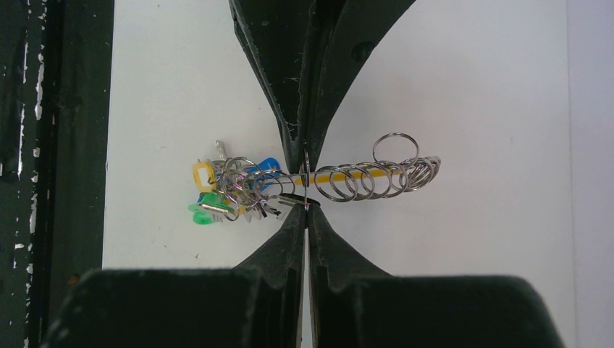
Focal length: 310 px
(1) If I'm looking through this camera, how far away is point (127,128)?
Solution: In this image, the depth of point (127,128) is roughly 24.6 cm.
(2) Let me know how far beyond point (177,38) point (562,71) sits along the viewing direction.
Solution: How much farther point (562,71) is than point (177,38) from the camera: 28.0 cm.
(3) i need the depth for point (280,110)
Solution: The depth at point (280,110) is 12.0 cm.
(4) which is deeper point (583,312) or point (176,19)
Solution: Between point (583,312) and point (176,19), the more distant from the lens is point (583,312).
